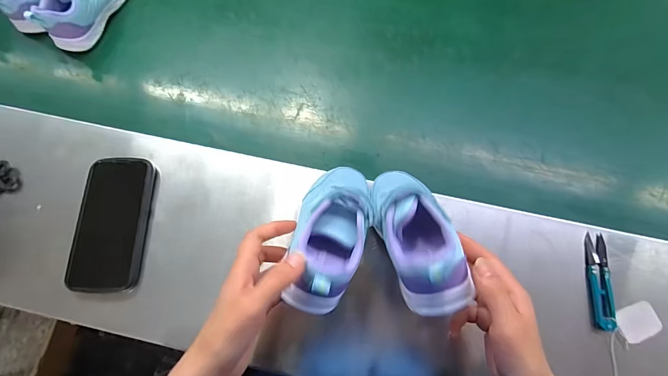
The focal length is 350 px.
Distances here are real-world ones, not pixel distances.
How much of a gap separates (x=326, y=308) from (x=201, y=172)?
24.7 cm

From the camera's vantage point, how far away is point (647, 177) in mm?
461

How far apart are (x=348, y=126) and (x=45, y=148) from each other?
1.313 ft

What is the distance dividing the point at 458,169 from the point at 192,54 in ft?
1.418

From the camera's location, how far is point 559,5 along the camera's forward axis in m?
0.558

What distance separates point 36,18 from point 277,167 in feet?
1.285

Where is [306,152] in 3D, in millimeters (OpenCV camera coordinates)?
(-38, -49, 482)

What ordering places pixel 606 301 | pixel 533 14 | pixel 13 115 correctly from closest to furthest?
1. pixel 606 301
2. pixel 13 115
3. pixel 533 14

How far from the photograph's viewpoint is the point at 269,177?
44.6 centimetres

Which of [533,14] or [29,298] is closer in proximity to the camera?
[29,298]

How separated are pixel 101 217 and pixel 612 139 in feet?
2.248

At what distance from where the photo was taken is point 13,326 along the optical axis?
1.023 metres

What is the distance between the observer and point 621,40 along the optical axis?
1.742 feet

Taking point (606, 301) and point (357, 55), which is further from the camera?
point (357, 55)

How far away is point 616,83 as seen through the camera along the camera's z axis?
0.505 metres

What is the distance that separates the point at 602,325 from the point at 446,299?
0.230m

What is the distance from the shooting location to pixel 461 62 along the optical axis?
518mm

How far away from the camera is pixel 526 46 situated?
0.534 meters

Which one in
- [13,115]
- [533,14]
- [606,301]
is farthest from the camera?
[533,14]

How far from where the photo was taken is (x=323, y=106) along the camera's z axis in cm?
50.6

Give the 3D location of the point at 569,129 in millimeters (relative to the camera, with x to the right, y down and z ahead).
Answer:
(331, -82, 489)

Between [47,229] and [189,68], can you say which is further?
[189,68]

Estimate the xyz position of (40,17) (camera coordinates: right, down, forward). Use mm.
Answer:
(-403, -234, 477)
